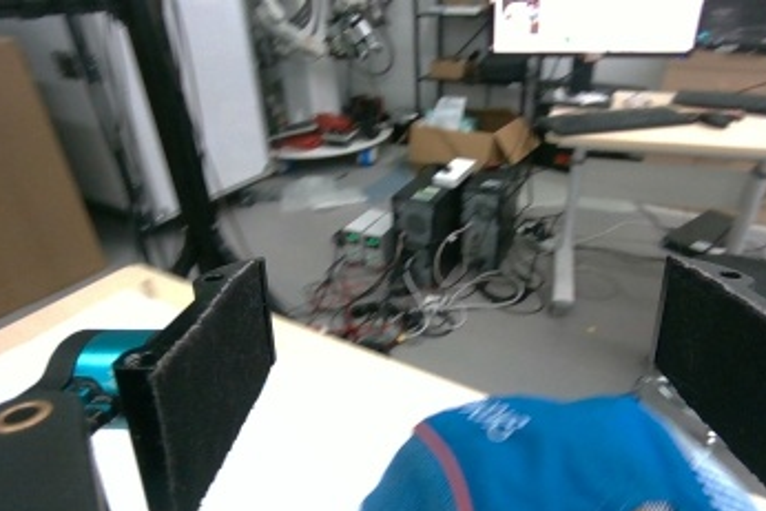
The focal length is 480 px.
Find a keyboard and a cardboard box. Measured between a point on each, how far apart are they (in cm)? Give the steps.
Keyboard: at (654, 116), depth ≈ 137.2 cm
Cardboard box: at (23, 248), depth ≈ 172.8 cm
Gap in the image plane ≈ 213.4 cm
Depth gap = 172.8 − 137.2 = 35.6 cm
Distance = √(gap in the image plane² + depth gap²) = √(213.4² + 35.6²) = 216.3 cm
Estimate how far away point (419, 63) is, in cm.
310.6
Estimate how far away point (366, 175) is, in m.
2.847
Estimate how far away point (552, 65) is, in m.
2.855
